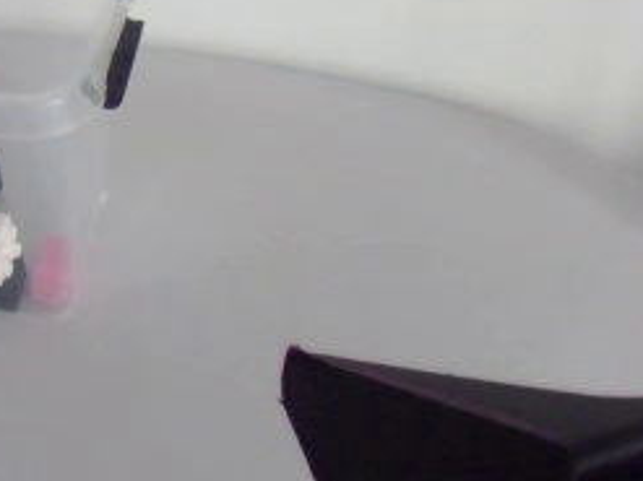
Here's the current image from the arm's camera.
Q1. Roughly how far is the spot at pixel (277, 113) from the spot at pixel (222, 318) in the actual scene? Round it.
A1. 0.26 m

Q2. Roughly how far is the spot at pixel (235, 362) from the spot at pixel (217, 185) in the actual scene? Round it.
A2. 0.17 m

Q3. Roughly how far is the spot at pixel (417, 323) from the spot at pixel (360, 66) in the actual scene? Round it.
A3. 0.35 m

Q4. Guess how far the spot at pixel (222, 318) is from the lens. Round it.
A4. 0.38 m

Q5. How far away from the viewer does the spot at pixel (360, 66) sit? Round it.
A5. 0.65 m

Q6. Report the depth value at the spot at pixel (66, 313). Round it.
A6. 0.35 m

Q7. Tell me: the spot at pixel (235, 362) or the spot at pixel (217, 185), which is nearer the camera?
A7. The spot at pixel (235, 362)

